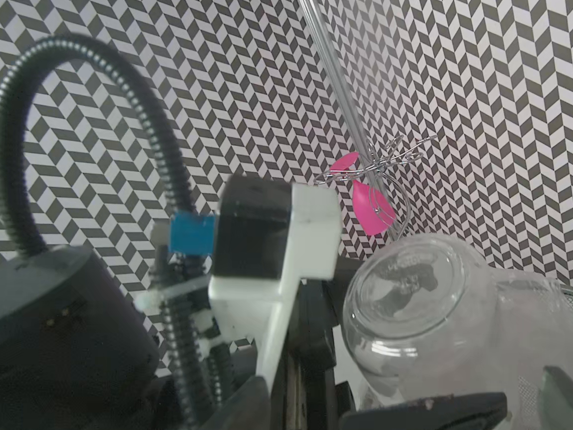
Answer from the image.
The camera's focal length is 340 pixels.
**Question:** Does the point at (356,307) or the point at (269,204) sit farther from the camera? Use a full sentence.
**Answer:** From the camera's viewpoint, the farther of the point at (356,307) and the point at (269,204) is the point at (356,307).

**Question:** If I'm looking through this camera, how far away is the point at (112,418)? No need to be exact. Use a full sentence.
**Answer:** The camera is separated from the point at (112,418) by 0.17 m.

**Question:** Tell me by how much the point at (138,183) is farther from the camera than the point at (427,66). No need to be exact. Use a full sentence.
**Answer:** Taking the point at (427,66) as the reference, the point at (138,183) is farther away by 0.18 m.

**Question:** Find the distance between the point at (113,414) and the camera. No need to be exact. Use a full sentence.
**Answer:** In this image, the depth of the point at (113,414) is roughly 0.17 m.

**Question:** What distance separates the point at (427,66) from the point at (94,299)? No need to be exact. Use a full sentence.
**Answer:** Taking depth into account, the point at (427,66) and the point at (94,299) are 0.57 m apart.

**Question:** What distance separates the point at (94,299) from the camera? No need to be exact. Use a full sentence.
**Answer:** From the lens, the point at (94,299) is about 0.16 m away.

